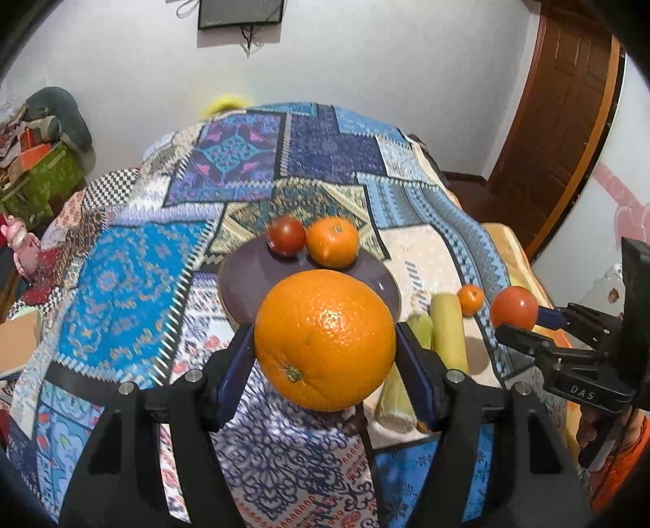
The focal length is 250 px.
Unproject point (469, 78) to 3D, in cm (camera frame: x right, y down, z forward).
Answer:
(98.9, -126.6, 116.5)

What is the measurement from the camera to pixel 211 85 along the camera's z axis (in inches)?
36.40

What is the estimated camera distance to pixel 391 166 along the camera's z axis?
48.3cm

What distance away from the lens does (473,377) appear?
0.21 metres

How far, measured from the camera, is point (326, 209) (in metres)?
0.38

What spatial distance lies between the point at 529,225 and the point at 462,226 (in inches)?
68.51

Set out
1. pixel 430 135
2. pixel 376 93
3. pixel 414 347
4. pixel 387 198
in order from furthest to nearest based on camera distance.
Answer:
pixel 430 135, pixel 376 93, pixel 387 198, pixel 414 347

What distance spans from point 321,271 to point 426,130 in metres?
1.78

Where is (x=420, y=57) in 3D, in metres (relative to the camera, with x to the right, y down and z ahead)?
(0.561, -1.217, 1.038)

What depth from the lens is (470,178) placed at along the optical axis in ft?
6.26

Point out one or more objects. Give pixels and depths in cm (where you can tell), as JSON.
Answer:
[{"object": "patchwork cloth", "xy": [134, 284], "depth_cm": 23.3}, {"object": "purple plate", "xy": [240, 284], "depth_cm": 24.7}, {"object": "brown door", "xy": [569, 122]}]

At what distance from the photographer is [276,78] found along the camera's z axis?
1010mm

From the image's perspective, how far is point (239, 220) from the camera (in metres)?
0.35

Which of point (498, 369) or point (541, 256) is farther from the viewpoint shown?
point (541, 256)

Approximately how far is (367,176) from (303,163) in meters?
0.12

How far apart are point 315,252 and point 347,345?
0.20 meters

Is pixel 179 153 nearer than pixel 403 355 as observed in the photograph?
No

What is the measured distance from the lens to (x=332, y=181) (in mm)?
430
